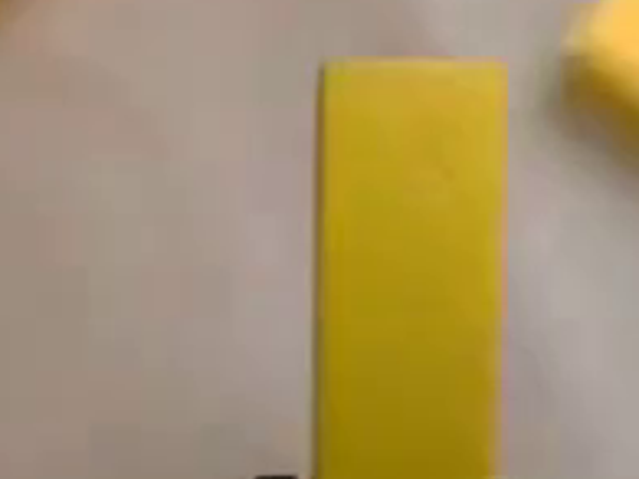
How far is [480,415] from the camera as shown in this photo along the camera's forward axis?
0.260 feet

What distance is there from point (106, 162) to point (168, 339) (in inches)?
1.77

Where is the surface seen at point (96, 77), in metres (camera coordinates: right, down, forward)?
(-0.053, -0.038, 0.257)

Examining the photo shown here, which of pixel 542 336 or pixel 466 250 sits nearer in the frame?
pixel 466 250

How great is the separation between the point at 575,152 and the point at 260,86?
0.249ft

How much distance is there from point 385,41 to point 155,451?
0.111 m

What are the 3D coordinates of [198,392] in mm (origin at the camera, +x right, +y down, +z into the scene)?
(-28, 35, 241)

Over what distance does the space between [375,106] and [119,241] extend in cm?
17.7

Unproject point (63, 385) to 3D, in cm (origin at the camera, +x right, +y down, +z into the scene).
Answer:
(-5.9, 3.4, 24.1)

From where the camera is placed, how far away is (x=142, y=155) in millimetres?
253

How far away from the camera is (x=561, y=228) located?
0.249 metres

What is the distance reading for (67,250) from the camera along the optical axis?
0.813ft

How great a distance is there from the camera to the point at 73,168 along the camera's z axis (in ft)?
0.827

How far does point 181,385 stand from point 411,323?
0.552 feet

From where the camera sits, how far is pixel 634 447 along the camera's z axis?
0.238 m

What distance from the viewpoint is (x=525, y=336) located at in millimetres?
244

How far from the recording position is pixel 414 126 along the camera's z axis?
7.9 cm

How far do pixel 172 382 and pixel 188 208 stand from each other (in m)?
0.041

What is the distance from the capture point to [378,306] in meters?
0.079
